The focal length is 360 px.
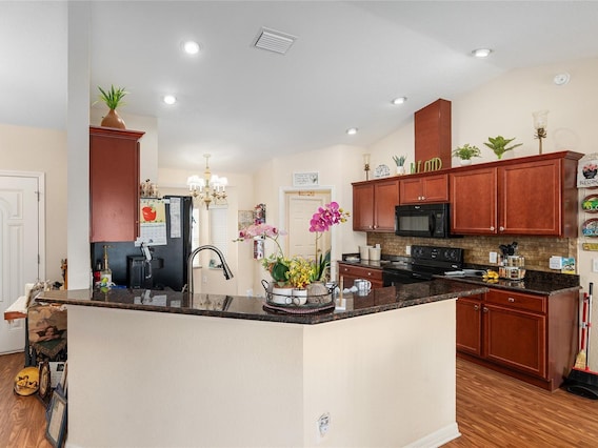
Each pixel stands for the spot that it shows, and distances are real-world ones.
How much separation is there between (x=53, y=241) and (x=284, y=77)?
323cm

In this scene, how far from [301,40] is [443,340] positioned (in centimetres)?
247

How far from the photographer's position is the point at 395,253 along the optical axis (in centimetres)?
525

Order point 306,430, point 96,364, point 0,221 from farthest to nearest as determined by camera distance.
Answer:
point 0,221 → point 96,364 → point 306,430

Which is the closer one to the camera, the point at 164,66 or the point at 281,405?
the point at 281,405

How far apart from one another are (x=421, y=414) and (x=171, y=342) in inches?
62.9

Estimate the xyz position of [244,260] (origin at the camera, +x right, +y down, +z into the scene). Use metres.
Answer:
(-1.00, 0.67, 6.58)

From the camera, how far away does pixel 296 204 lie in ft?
19.8

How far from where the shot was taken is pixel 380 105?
428 cm

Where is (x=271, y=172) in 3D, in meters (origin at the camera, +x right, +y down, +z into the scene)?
(-0.47, -0.85, 6.00)

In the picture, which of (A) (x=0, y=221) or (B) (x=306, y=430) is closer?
(B) (x=306, y=430)

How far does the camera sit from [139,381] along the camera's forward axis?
2.00 m

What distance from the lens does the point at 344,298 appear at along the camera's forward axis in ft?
6.76

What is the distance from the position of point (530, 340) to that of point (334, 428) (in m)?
2.24

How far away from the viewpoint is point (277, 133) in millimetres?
4832

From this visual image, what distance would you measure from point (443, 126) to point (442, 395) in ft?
10.2

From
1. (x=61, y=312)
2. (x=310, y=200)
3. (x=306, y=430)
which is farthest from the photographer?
(x=310, y=200)

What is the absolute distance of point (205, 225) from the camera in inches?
269

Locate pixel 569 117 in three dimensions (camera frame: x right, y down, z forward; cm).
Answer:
(250, -99, 343)

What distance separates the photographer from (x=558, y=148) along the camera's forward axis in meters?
3.50

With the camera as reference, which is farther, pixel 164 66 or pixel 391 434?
pixel 164 66

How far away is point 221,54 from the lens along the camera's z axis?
9.76ft

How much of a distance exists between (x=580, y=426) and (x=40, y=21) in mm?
4656
